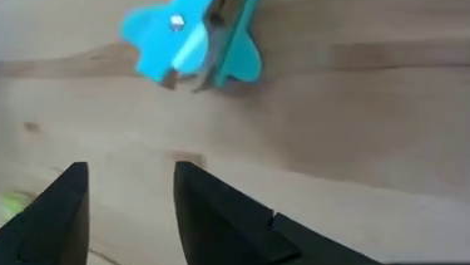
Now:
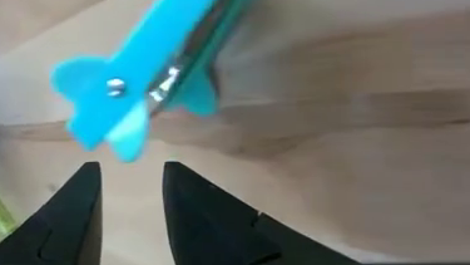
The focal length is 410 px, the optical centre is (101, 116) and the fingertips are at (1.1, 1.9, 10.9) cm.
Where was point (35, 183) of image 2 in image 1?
[12, 124]
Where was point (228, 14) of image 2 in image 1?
out of view
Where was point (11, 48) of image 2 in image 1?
out of view
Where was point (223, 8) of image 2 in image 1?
out of view
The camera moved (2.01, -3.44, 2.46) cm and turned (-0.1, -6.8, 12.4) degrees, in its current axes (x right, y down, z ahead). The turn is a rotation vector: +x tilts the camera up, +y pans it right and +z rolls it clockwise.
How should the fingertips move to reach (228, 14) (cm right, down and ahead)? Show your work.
Same point in image 1: out of view, so can't triangulate
Depth ≈ 9.9 cm
Right of the camera = (x - centre x) × depth / focal length = (228 - 101) × 9.9 / 410 = 3.1 cm
Down from the camera = (y - centre y) × depth / focal length = (14 - 116) × 9.9 / 410 = -2.5 cm
From the fingertips = (right, down, depth) - fingertips = (3.1, -2.5, 9.9) - (1.1, 1.9, 10.9) = (2.0, -4.4, -1.0) cm
Would closing now pinch that exact spot? no
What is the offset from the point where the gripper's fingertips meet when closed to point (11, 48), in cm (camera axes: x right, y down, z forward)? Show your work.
Same point in image 1: out of view, so can't triangulate
Depth ≈ 23.3 cm
Right of the camera = (x - centre x) × depth / focal length = (11 - 101) × 23.3 / 410 = -5.1 cm
Down from the camera = (y - centre y) × depth / focal length = (48 - 116) × 23.3 / 410 = -3.9 cm
From the fingertips = (right, down, depth) - fingertips = (-5.1, -3.9, 23.3) - (1.1, 1.9, 10.9) = (-6.2, -5.8, 12.4) cm
Would closing now pinch that exact spot? no
